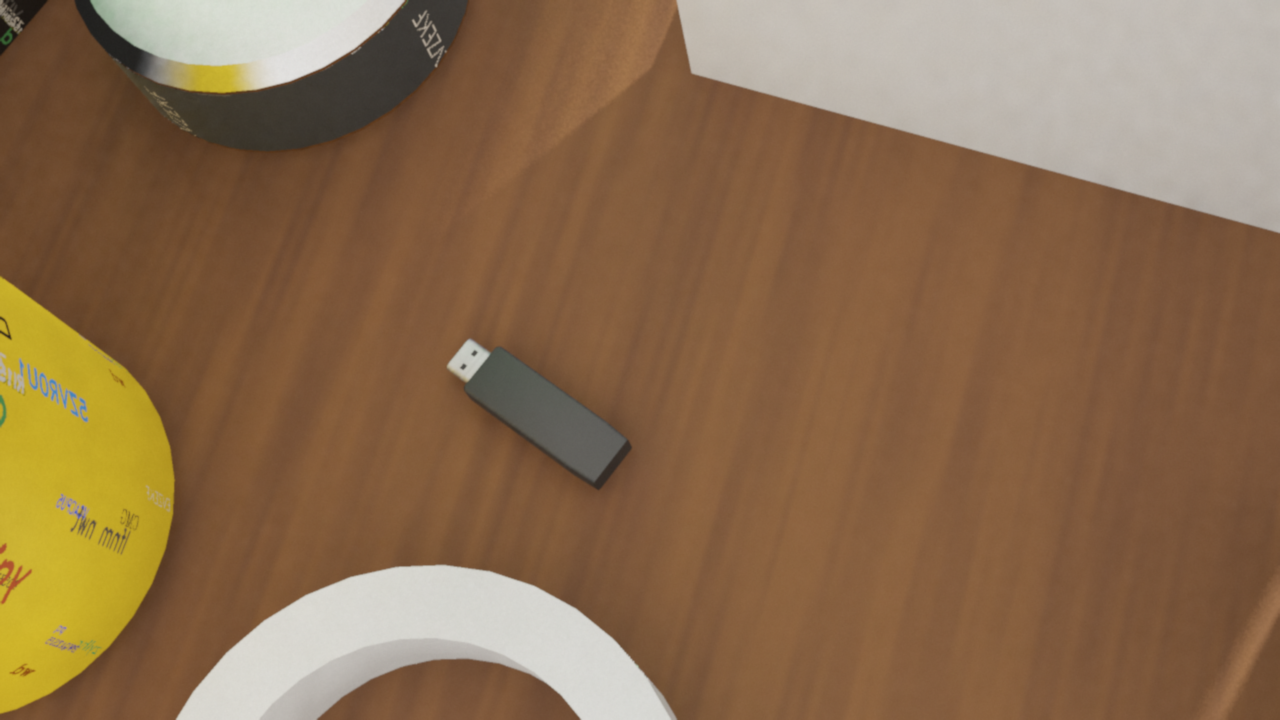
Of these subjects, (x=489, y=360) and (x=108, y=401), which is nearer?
(x=108, y=401)

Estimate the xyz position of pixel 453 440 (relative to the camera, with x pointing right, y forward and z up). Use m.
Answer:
(-0.039, 0.315, -0.017)

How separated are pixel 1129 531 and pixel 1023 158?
8.1cm

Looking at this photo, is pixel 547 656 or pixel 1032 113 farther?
pixel 1032 113

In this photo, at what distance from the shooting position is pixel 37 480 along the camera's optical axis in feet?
0.857

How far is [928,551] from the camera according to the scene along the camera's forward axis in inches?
11.56

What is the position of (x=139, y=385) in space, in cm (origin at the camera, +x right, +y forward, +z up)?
(-10.6, 32.1, -0.5)

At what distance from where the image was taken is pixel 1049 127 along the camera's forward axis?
301mm

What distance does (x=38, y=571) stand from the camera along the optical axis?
0.269m

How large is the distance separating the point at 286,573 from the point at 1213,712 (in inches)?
7.15

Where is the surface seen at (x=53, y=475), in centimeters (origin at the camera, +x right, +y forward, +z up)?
(-10.3, 26.6, -2.0)

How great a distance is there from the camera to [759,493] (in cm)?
30.2

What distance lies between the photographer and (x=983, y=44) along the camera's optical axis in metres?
0.283

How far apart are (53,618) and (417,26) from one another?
0.465ft

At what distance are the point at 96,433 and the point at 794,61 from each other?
0.515 ft

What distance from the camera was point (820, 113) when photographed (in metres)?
0.329

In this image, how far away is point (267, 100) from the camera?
12.55 inches

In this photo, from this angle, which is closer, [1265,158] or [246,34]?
[1265,158]

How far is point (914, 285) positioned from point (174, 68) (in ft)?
0.526

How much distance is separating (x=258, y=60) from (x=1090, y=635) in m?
0.201

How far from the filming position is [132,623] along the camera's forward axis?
1.021ft
